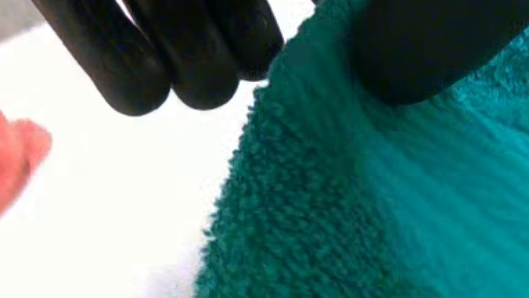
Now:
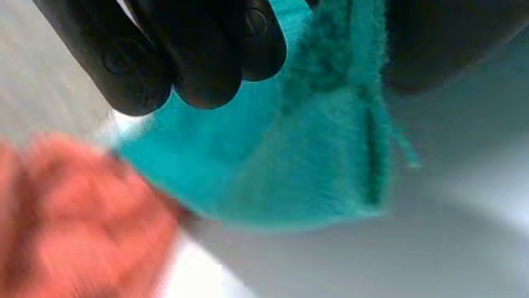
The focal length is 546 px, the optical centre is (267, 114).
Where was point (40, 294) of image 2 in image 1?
out of view
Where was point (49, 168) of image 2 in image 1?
out of view
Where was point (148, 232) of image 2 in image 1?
out of view
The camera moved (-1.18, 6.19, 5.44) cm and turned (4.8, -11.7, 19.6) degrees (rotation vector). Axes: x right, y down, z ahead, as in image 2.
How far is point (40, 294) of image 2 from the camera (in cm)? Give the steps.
Same point in image 1: out of view, so can't triangulate
Estimated depth: about 26.3 cm
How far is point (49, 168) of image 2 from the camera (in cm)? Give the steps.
Same point in image 1: out of view, so can't triangulate
Estimated depth: about 31.2 cm
